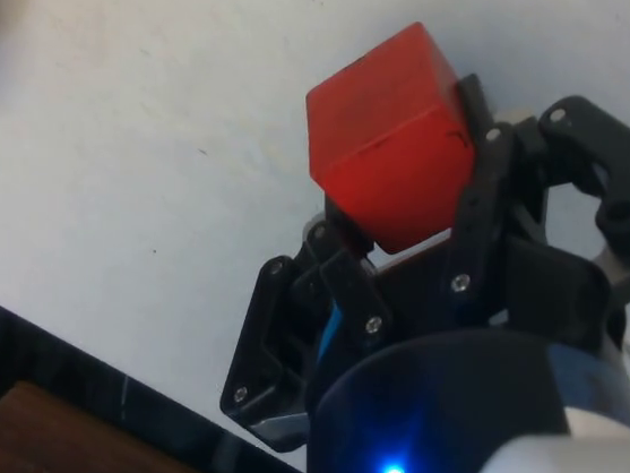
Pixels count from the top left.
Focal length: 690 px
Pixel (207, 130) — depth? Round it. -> Looks like 42 centimetres.
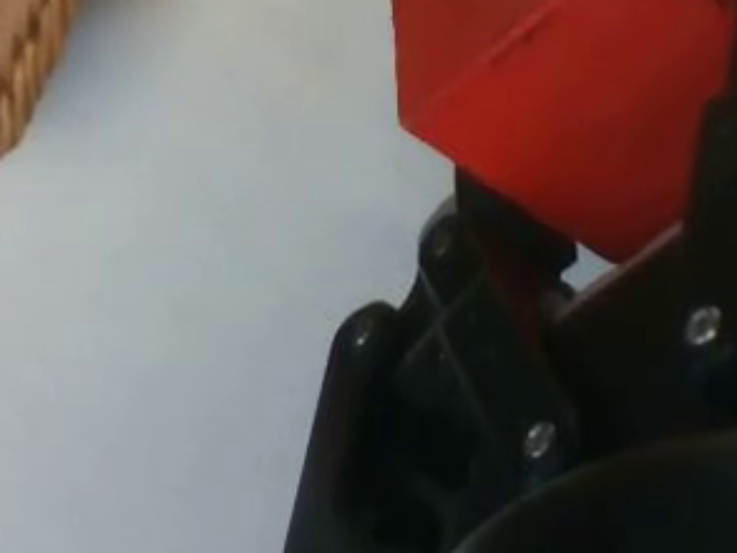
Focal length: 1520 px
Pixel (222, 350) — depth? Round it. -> Looks like 53 centimetres.
